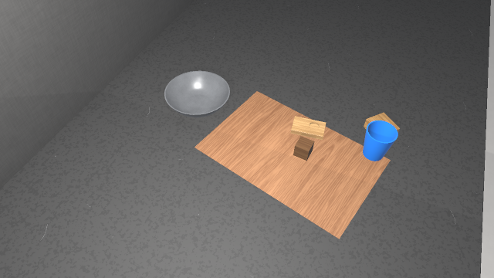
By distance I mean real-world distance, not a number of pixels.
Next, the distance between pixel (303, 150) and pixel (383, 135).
around 20 centimetres

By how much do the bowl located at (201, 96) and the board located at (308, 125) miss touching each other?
around 18 centimetres

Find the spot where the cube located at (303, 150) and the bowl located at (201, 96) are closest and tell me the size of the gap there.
around 21 centimetres

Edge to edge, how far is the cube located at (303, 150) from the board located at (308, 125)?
around 4 centimetres

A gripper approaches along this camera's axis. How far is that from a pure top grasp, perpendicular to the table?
around 41 degrees

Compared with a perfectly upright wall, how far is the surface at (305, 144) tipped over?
around 89 degrees

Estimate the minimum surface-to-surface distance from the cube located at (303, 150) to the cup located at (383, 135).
around 12 centimetres

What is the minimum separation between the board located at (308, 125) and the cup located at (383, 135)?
around 10 centimetres

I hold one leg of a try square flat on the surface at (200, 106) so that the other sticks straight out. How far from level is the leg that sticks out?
around 90 degrees

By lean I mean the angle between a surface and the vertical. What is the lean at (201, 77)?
around 32 degrees

